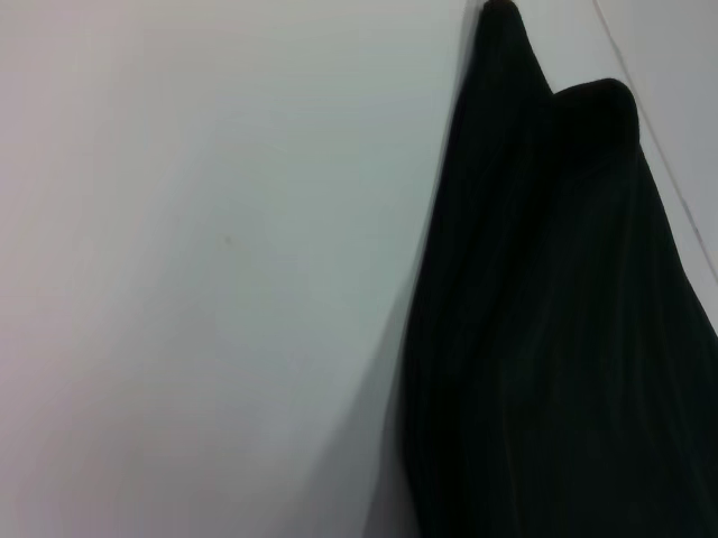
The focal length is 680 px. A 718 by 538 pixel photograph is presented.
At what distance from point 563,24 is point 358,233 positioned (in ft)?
0.65

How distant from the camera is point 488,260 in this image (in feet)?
0.78

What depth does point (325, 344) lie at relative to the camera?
17.7 centimetres

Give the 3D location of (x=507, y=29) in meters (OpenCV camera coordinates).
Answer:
(0.060, -0.093, 0.264)

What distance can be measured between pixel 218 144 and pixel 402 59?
0.09 meters

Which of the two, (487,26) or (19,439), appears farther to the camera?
(487,26)

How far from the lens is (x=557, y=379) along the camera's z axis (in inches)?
10.65

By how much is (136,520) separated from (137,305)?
40 mm

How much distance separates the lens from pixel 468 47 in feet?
0.82

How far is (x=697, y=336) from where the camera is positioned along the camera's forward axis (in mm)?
417

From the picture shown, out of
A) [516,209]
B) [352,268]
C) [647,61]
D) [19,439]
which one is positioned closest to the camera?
[19,439]

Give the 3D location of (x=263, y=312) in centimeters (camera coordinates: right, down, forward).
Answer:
(-2.1, 0.9, 16.0)

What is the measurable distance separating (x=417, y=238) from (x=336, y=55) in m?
0.06

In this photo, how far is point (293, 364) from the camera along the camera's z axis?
0.547ft

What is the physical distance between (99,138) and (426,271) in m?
0.11

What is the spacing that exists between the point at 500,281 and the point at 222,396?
0.12m

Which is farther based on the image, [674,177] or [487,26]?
[674,177]

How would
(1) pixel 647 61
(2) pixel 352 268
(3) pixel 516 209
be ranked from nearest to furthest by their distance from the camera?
(2) pixel 352 268 → (3) pixel 516 209 → (1) pixel 647 61

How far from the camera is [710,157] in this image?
0.54 m

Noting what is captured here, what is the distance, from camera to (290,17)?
0.580ft

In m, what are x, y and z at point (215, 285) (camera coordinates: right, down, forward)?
(-0.030, 0.003, 0.150)

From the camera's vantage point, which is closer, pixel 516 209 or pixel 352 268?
pixel 352 268

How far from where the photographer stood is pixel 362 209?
0.637 ft
